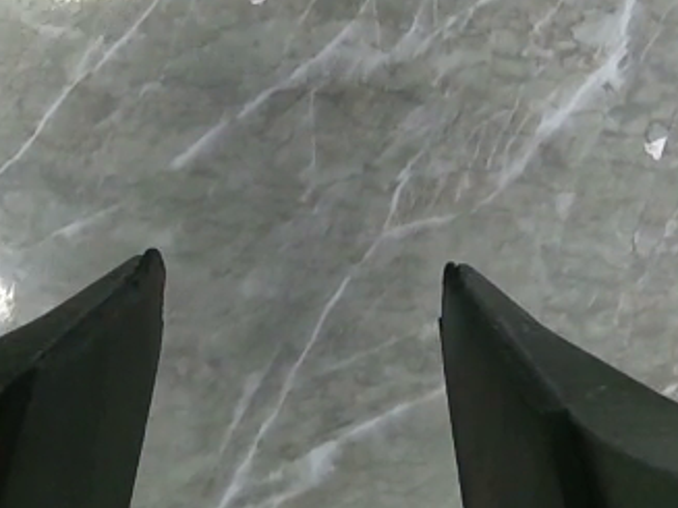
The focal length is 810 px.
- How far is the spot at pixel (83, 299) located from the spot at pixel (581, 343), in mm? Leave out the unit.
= 272
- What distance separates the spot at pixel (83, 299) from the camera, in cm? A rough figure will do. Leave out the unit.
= 12
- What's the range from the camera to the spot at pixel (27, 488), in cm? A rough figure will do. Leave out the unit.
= 9
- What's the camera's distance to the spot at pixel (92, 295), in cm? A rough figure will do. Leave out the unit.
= 12
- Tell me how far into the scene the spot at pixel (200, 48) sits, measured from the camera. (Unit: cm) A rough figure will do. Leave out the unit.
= 27
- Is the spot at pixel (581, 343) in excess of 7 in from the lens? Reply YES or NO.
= YES.
